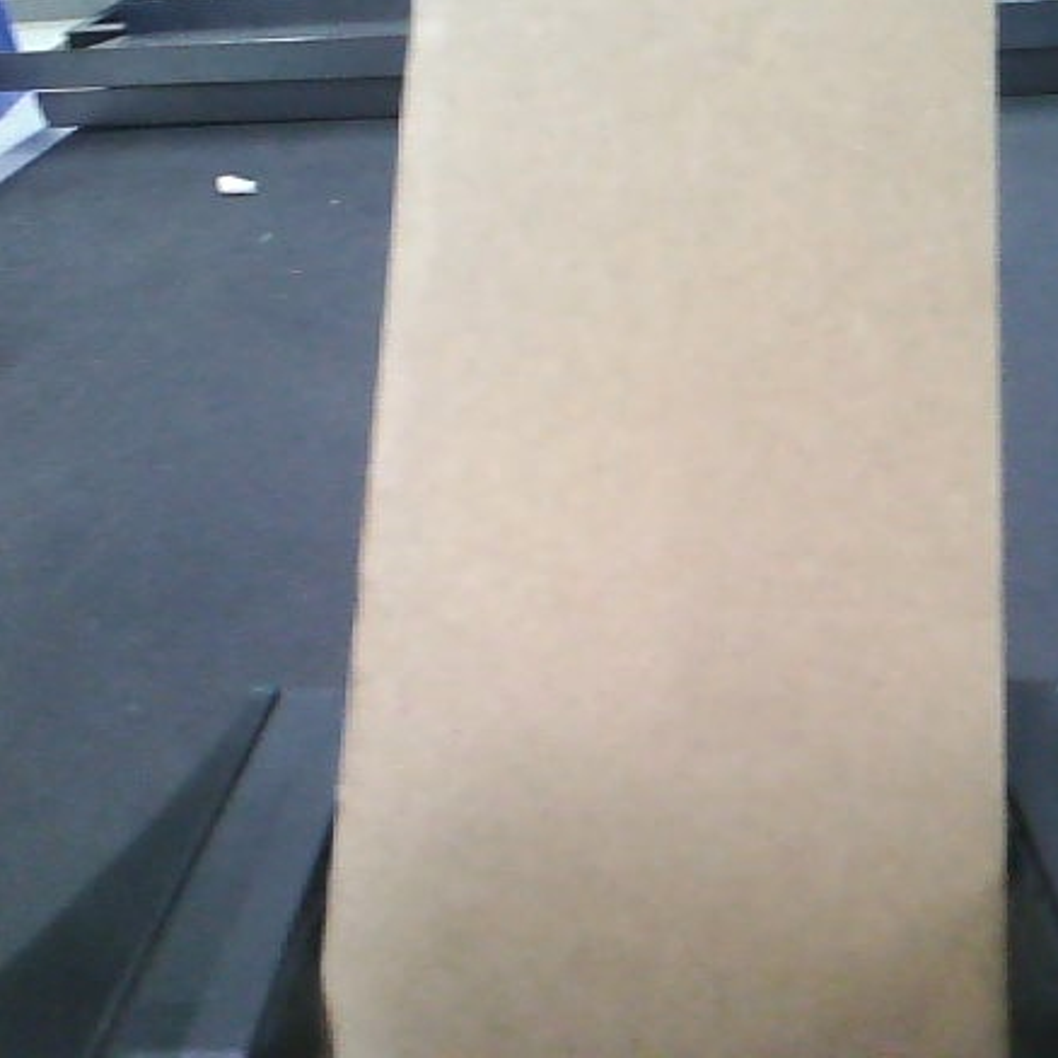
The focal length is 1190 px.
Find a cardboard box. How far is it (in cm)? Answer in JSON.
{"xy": [679, 433], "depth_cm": 9.3}
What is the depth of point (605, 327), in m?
0.094
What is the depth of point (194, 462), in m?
0.734
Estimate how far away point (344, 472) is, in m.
0.704
